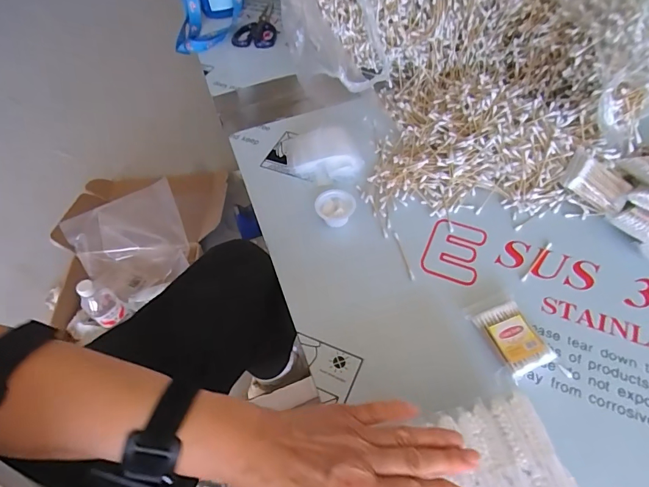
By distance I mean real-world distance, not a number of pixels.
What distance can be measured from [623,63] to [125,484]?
681 millimetres

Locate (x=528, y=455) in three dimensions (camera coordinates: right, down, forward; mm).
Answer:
(164, 170, 331)

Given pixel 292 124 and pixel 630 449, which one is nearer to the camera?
pixel 630 449

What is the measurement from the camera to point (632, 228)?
0.506 metres

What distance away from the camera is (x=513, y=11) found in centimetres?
64.6

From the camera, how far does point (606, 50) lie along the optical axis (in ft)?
1.709

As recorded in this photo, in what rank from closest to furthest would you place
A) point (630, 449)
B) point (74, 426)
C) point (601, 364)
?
point (74, 426), point (630, 449), point (601, 364)

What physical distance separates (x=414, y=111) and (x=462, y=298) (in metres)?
0.337

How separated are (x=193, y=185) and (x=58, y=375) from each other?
3.365ft

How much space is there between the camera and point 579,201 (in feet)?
1.806

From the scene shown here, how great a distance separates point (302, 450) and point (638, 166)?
54.4 cm

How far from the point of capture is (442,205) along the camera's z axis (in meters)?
0.572

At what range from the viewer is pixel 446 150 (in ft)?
1.944

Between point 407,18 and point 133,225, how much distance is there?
2.552 ft

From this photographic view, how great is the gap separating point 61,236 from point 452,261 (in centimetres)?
94.2

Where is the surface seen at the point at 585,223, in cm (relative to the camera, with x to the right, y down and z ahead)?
(34.6, -2.7, 54.6)

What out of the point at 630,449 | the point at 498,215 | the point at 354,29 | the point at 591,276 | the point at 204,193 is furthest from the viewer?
the point at 204,193

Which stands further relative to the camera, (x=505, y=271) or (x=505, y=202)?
(x=505, y=202)

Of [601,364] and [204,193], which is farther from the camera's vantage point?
[204,193]

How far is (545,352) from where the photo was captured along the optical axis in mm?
433

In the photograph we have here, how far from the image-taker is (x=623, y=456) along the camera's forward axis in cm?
39.7

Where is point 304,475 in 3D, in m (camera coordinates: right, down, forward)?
(-0.014, 0.156, 0.277)

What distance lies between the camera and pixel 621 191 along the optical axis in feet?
1.769
